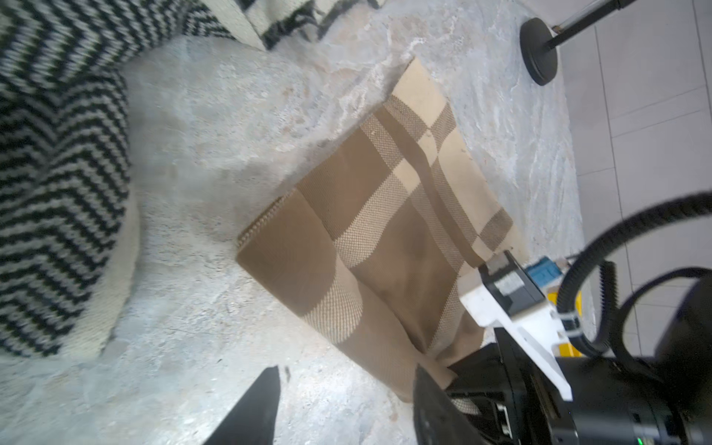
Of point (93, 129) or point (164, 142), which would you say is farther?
point (164, 142)

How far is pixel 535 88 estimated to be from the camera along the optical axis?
0.465 meters

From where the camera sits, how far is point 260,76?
208 mm

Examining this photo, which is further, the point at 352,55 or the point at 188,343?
the point at 352,55

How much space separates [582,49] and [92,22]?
82.5 cm

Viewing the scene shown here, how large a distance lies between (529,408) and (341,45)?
0.342 meters

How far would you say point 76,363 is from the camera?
0.142m

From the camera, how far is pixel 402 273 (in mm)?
260

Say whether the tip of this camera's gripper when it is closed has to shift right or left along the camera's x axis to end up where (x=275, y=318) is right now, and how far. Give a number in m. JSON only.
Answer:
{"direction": "left", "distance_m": 0.057}

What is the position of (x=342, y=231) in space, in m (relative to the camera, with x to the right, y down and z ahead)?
(-0.006, 0.002, 0.229)

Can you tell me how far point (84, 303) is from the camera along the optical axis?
0.436ft

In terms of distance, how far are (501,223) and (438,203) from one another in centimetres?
13.7

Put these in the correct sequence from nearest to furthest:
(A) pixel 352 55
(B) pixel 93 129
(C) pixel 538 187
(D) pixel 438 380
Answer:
(B) pixel 93 129 → (D) pixel 438 380 → (A) pixel 352 55 → (C) pixel 538 187

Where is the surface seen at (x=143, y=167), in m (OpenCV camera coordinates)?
(-0.135, -0.039, 0.164)

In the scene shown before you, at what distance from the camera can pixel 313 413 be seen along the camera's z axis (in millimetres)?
205

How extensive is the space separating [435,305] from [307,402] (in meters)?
0.161

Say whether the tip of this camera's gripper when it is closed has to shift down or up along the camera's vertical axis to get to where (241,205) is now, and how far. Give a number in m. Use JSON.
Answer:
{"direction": "up", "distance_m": 0.068}

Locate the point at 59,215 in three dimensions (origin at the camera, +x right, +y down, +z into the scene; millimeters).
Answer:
(-144, -7, 124)

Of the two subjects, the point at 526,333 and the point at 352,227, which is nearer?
the point at 526,333

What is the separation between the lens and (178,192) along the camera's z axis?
0.172m

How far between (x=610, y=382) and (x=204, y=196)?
309mm

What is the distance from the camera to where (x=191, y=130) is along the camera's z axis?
0.180 meters

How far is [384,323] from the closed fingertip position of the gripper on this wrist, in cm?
12.2

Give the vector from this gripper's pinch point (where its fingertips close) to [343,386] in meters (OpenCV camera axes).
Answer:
(-0.004, 0.080, 0.126)

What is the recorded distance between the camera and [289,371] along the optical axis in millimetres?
198

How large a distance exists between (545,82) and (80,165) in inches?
25.87

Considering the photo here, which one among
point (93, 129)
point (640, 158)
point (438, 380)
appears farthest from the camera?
point (640, 158)
